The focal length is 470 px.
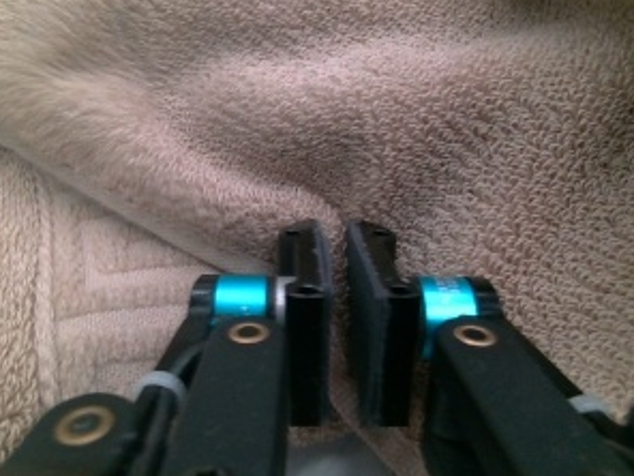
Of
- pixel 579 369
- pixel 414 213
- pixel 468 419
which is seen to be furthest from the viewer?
pixel 414 213

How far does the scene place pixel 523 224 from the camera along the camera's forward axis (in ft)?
0.385

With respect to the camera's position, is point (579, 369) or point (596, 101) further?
point (596, 101)

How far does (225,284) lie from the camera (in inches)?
3.29

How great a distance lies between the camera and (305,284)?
0.083 metres

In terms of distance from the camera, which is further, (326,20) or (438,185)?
(326,20)

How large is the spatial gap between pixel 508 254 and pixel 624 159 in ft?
0.156

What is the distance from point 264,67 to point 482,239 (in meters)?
0.083

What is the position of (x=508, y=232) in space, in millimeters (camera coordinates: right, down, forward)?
(46, -1, 116)

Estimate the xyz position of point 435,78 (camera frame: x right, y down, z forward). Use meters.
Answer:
(0.034, -0.046, 0.137)

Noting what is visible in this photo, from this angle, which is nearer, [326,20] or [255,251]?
[255,251]

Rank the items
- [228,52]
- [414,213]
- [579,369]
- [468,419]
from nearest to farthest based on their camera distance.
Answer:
[468,419] < [579,369] < [414,213] < [228,52]

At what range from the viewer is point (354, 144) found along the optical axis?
0.399 ft

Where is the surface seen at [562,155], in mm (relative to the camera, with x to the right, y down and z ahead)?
(65, -22, 128)

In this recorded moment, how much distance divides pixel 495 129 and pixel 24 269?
12.5 centimetres

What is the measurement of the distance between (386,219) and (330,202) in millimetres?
15

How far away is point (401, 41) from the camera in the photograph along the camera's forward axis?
0.152 metres

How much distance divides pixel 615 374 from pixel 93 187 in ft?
0.413

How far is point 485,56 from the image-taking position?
0.143 meters

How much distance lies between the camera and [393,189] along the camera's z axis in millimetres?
120

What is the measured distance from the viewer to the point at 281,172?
0.123 meters

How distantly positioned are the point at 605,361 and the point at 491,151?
0.190 feet

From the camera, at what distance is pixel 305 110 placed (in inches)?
4.97
